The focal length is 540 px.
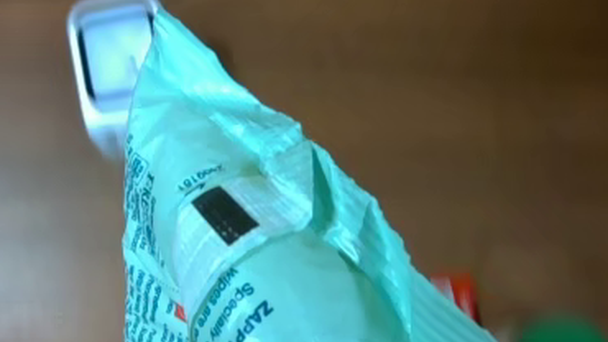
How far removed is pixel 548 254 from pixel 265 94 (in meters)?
0.295

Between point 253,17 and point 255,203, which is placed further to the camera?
point 253,17

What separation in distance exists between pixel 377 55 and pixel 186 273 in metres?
0.492

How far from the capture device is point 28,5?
564 mm

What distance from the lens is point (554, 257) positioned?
48.4 cm

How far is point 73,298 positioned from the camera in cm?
47.2

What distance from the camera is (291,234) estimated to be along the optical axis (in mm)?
77

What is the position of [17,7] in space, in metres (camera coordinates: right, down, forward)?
(-0.319, -0.182, 0.563)

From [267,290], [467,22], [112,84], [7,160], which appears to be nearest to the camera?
[267,290]

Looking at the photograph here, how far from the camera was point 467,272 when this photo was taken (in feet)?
1.573

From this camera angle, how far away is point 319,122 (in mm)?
521

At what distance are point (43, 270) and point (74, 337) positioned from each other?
0.071 metres

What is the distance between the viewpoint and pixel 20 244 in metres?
0.486

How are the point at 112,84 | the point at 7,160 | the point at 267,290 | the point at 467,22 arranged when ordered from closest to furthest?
the point at 267,290, the point at 112,84, the point at 7,160, the point at 467,22

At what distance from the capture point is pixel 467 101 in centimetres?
52.7

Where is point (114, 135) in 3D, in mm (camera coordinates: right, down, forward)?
(-177, -33, 483)

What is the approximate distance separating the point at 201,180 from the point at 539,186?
47.7cm

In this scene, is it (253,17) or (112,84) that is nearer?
(112,84)

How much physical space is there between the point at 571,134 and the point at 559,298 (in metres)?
0.152

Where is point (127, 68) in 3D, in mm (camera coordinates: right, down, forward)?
(-158, -91, 463)

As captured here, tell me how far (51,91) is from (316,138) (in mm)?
279

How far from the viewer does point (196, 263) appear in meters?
0.076
